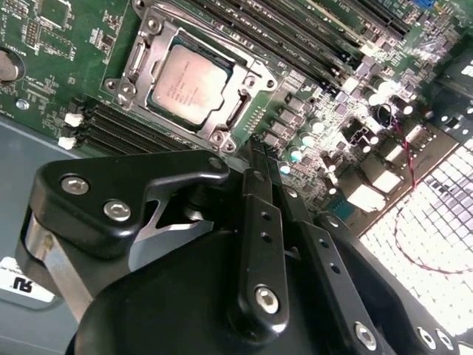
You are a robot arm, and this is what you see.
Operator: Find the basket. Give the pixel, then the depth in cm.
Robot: No basket in this image.
